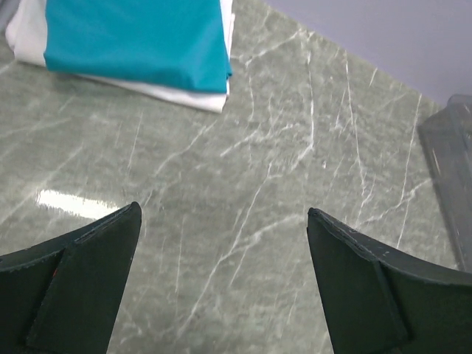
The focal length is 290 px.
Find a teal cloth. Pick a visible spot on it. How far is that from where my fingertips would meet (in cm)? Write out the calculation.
Where the fingertips would meet: pixel (223, 213), depth ≈ 14.9 cm
Teal cloth: pixel (161, 42), depth ≈ 37.8 cm
Forward = object depth - fingertip depth = 37.8 - 14.9 = 22.9 cm
Right of the fingertips ≈ -9.1 cm
Down from the fingertips ≈ -19.7 cm
Distance = sqrt(forward^2 + right^2 + down^2) = sqrt(22.9^2 + (-9.1)^2 + (-19.7)^2) = 31.5 cm
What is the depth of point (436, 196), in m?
0.624
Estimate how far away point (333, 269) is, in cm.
11.0
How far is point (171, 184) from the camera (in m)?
0.391
